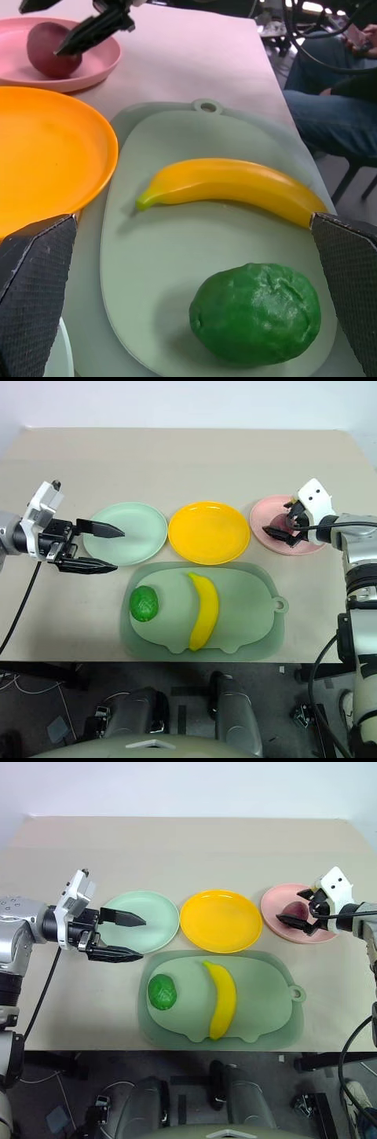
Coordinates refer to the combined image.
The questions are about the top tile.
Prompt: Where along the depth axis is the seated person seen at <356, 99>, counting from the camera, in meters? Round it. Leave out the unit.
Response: 0.94

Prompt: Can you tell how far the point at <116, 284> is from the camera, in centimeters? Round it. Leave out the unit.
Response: 22

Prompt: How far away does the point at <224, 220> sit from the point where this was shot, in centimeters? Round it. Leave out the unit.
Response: 28

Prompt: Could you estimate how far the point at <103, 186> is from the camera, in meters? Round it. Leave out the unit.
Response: 0.26

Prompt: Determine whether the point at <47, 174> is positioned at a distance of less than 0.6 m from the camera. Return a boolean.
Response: true

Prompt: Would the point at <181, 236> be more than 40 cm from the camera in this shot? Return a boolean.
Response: false

